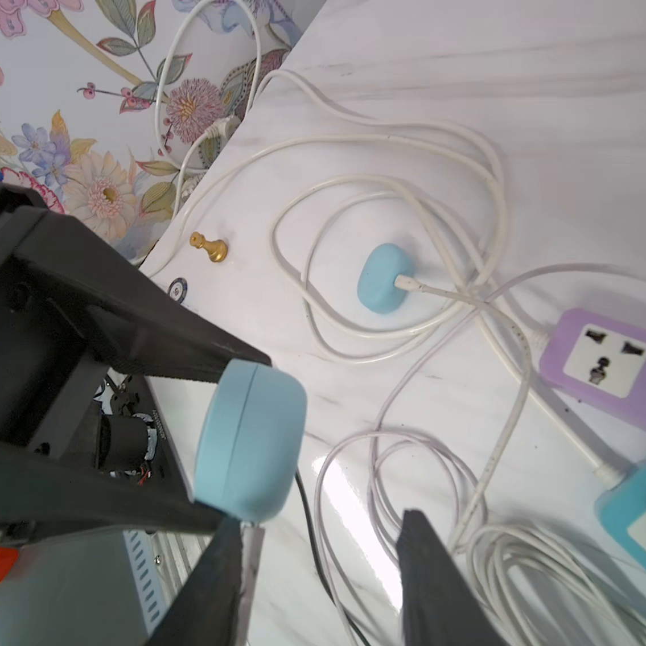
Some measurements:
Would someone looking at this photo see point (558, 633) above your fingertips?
no
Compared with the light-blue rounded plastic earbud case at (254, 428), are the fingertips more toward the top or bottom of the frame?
bottom
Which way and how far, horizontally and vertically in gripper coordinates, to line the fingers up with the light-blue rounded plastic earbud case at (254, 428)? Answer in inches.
0.5 in left, 1.0 in up
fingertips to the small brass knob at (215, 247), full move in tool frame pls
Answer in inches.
4.8 in left, 1.8 in down, 16.7 in forward
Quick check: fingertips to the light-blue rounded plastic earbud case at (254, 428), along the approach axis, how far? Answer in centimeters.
approximately 1.0 cm
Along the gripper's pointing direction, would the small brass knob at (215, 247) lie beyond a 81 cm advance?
no
